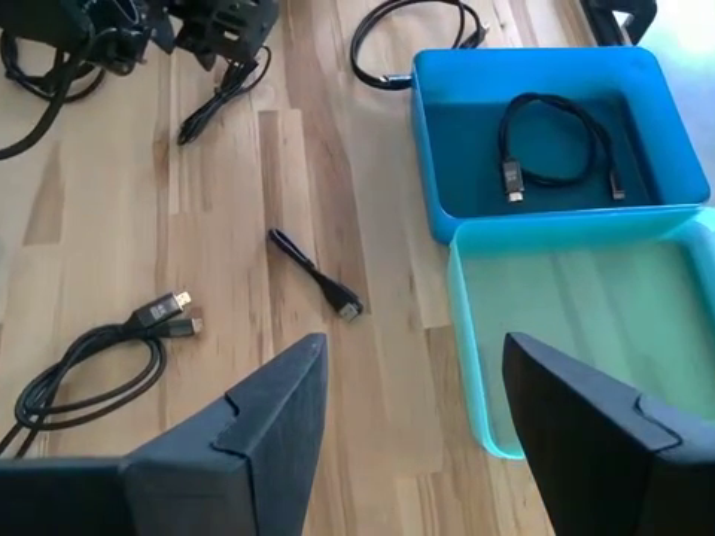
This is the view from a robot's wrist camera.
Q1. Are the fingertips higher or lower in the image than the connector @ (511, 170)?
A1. lower

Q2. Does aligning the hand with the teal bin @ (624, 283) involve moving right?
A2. yes

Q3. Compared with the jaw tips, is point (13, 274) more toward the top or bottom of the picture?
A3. top

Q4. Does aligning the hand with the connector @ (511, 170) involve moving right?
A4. yes

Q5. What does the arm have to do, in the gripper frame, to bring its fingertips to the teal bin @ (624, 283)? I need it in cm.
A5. right 22.9 / down 12.1 / forward 33.6

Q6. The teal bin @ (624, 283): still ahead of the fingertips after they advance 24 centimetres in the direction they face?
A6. yes

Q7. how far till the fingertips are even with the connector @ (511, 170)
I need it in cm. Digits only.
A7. 38.5

